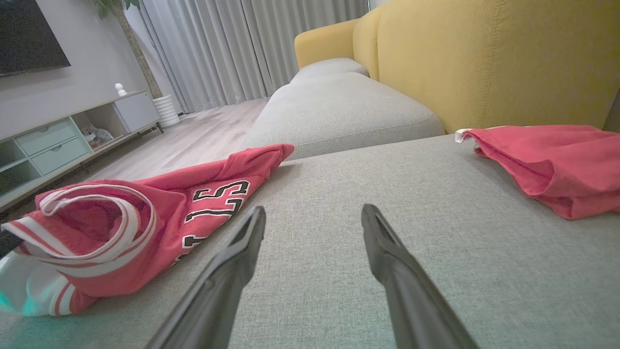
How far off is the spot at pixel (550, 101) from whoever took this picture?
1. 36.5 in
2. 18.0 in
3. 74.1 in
2. 18.0 in
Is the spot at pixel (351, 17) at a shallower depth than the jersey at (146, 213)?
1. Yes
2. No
2. No
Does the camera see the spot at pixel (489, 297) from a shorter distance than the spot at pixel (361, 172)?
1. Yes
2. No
1. Yes
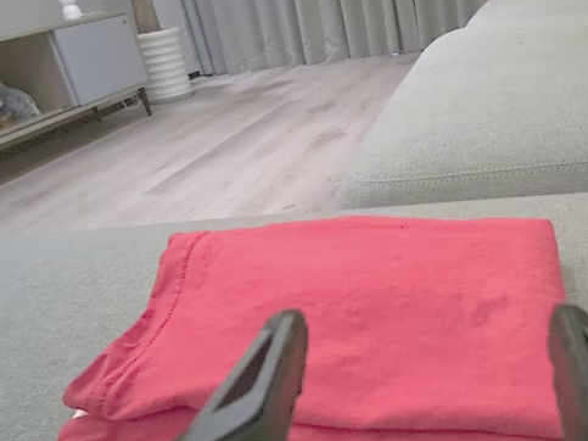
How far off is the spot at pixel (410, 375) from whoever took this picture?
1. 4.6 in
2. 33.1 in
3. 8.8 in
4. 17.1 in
3. 8.8 in
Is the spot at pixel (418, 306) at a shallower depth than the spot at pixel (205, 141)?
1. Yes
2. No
1. Yes
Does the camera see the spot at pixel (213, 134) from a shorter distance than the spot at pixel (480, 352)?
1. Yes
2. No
2. No
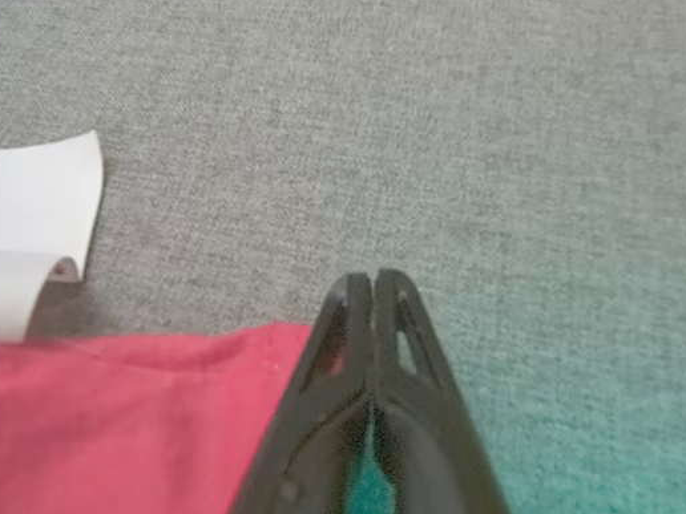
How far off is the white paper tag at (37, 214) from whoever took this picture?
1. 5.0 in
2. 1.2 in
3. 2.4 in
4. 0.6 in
1. 5.0 in
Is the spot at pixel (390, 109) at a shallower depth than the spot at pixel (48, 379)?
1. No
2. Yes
1. No
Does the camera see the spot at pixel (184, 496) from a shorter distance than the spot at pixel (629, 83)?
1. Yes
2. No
1. Yes
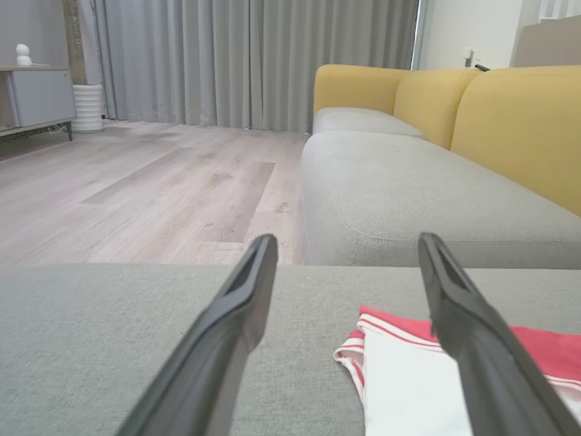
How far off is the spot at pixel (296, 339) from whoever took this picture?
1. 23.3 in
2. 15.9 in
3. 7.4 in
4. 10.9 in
4. 10.9 in
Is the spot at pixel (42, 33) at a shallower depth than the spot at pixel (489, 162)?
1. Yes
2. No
2. No
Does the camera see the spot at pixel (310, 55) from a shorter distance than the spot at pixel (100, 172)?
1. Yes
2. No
2. No
